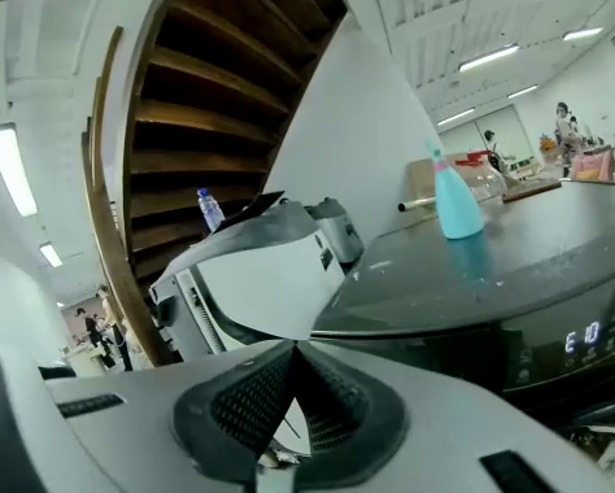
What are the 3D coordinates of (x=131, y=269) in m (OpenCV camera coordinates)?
(-1.251, 0.170, 1.101)

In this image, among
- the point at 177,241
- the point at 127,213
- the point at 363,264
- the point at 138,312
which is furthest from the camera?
the point at 177,241

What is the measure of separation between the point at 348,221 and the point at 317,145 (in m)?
0.756

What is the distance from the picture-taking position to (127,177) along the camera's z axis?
30.18 inches

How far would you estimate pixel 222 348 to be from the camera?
20.68 inches

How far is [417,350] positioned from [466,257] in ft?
0.571

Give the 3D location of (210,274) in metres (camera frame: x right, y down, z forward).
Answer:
(-0.263, 0.077, 0.497)

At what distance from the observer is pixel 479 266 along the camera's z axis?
20.7 cm

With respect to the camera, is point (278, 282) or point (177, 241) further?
point (177, 241)

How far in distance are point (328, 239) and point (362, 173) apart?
724mm

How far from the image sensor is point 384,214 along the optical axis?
1.537 metres

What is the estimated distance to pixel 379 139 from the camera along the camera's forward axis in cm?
139.4

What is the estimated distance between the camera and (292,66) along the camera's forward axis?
1.295m

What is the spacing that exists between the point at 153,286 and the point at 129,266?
74.3 centimetres

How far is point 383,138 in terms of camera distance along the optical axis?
138.2 centimetres

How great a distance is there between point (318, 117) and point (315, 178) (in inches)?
21.14

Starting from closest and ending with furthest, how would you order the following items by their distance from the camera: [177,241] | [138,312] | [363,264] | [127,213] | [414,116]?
[363,264], [127,213], [138,312], [414,116], [177,241]

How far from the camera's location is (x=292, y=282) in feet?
1.653

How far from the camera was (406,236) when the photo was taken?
0.518m

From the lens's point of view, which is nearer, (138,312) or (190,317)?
(190,317)

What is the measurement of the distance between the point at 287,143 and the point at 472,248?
1.749 m

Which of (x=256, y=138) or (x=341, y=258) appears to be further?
(x=256, y=138)

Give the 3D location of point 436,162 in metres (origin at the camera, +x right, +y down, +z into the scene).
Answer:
(0.253, -0.162, 0.325)
